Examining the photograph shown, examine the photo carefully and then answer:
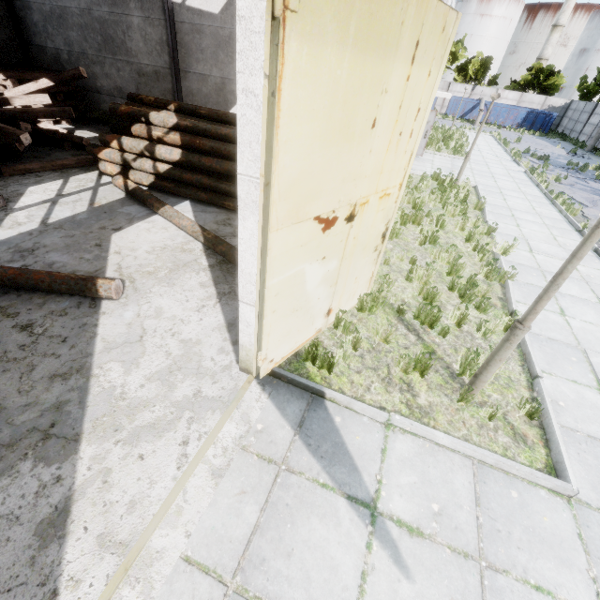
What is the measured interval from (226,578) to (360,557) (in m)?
1.16

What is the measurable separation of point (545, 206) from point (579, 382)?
10.5 metres

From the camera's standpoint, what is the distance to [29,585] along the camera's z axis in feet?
7.30

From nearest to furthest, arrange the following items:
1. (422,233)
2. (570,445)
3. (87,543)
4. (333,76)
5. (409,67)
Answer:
(333,76) < (87,543) < (409,67) < (570,445) < (422,233)

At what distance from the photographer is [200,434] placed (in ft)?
10.6

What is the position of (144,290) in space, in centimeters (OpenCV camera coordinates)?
(-258, -16, 499)

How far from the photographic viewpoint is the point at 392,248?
750cm

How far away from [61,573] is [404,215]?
9050 millimetres

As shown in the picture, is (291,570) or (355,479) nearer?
(291,570)

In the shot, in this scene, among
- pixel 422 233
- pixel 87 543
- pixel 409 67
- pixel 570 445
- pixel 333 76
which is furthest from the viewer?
pixel 422 233

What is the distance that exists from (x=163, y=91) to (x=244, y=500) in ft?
47.0

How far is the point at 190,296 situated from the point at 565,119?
177ft

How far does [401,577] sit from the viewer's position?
2588mm

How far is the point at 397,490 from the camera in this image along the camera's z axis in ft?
10.3

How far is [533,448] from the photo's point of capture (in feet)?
12.1

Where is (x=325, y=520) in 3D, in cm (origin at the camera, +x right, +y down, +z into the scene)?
(24, 210, 285)

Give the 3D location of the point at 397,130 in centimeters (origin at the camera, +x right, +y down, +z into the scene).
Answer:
(110, -192, 340)

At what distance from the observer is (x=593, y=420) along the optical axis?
4129 millimetres

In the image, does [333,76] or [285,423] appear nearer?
[333,76]

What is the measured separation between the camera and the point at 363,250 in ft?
14.3

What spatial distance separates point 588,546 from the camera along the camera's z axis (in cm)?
294

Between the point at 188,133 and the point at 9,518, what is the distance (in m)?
8.08

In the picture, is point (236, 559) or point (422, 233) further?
point (422, 233)
